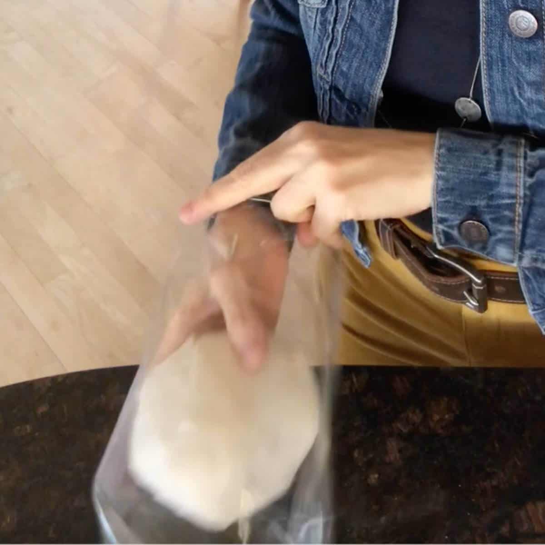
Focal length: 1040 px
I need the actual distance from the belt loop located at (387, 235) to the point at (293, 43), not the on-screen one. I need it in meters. It comes to 0.194 metres.
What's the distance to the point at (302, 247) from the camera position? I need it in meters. Roughly 0.817 metres from the viewpoint.
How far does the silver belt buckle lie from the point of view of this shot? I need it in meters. The silver belt buckle sits about 0.799 metres away.
